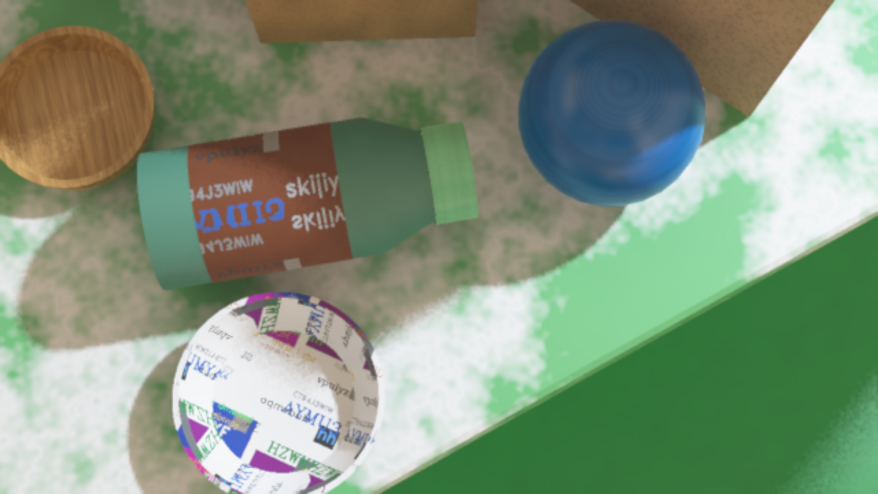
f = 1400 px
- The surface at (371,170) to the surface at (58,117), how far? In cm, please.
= 11.4
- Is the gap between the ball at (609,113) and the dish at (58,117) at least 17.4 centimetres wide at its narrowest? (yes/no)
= No.
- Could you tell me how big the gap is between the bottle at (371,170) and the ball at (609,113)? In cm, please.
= 1.7
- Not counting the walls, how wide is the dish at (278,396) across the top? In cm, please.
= 6.0
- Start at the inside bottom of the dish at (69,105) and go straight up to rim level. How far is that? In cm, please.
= 1.0
